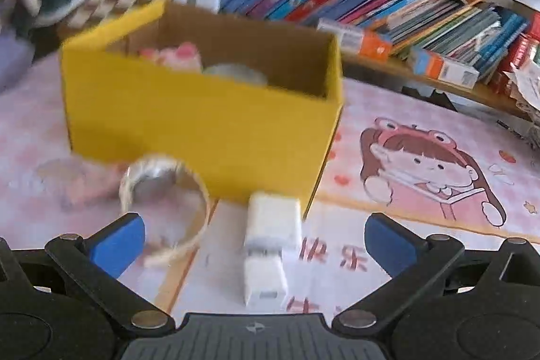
Input: Is the white block near (273,226) narrow enough to fit between fingers with a 100mm opening? (Y/N)
Output: Y
Input: From the yellow cardboard box near (250,138), in which camera directions and by how much does the white block near (273,226) lie? Left/right, up/down, forward/back please.
Output: right 18mm / down 67mm / back 10mm
